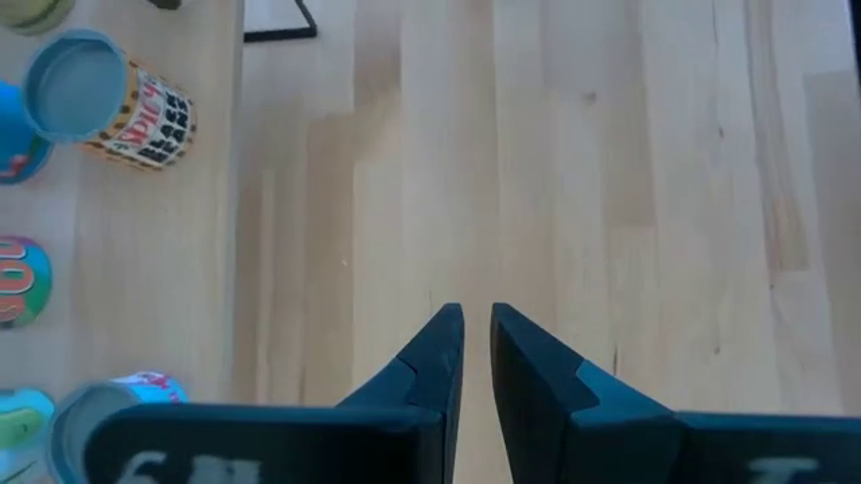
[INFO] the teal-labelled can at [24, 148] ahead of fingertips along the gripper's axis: 19 cm
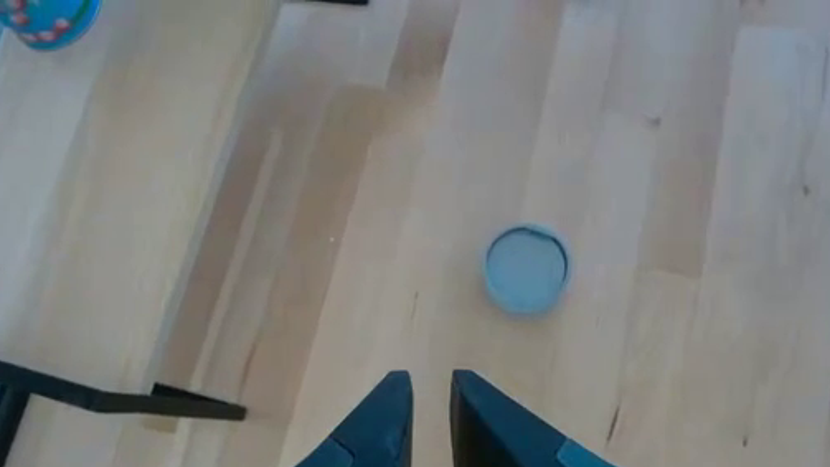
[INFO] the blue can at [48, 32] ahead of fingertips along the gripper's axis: 30 cm
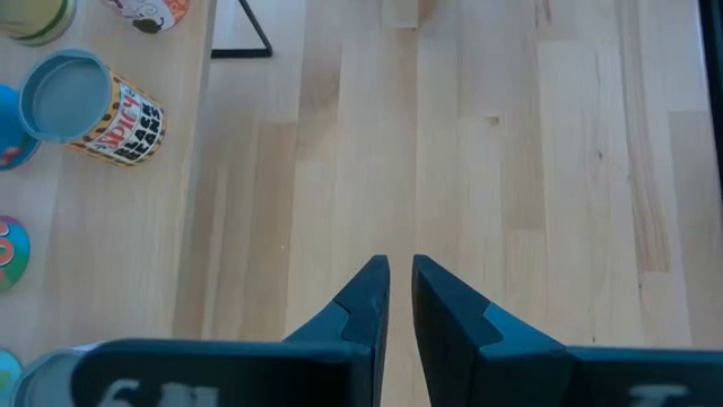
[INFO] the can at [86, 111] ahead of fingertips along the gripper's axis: 15 cm
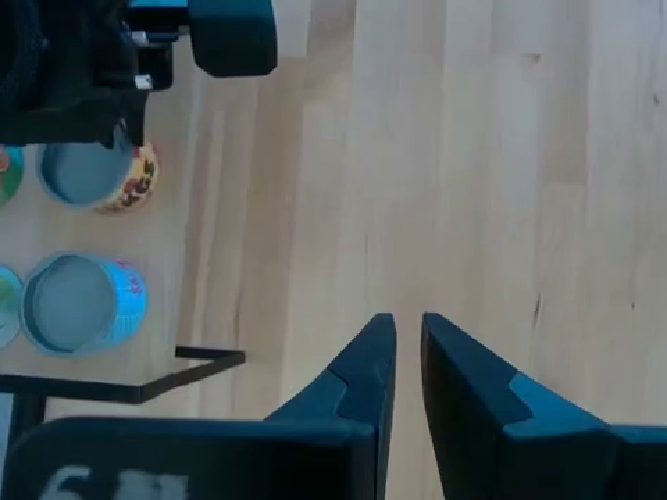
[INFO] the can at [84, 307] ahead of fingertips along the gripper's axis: 15 cm
